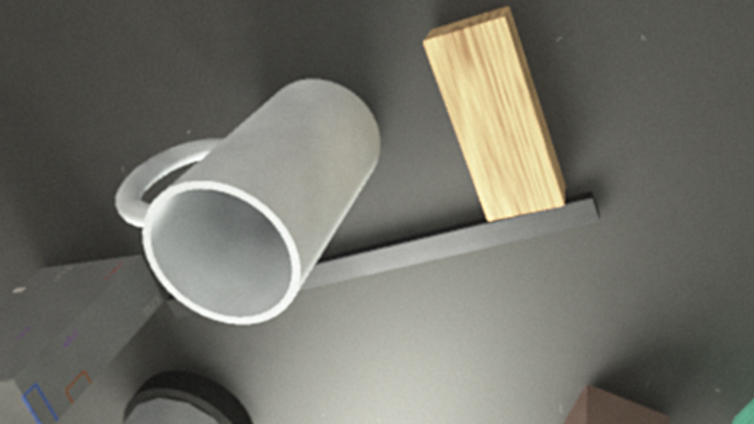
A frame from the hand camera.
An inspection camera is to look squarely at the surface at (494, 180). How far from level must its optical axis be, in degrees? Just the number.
90
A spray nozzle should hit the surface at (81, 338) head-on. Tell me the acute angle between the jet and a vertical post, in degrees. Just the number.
90
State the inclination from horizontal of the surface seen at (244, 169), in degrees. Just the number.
90
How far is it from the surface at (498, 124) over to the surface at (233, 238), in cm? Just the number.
13.5
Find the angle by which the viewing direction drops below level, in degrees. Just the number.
56
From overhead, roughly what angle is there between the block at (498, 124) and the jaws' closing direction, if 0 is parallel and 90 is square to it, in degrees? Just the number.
70
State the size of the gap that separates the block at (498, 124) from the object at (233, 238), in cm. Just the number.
4.6
